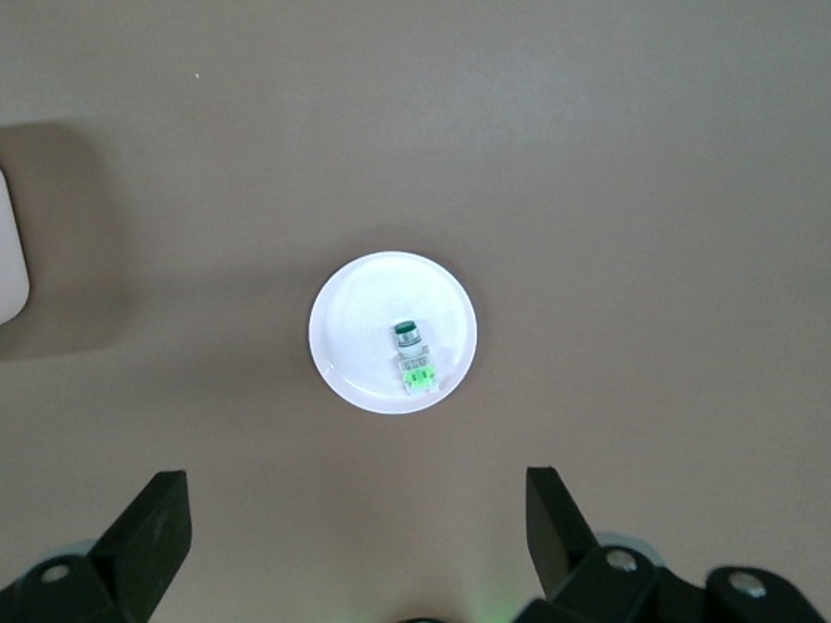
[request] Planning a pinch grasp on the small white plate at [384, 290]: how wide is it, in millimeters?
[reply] It measures about 184 millimeters.
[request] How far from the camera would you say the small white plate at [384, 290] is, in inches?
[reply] 24.8 inches, roughly.
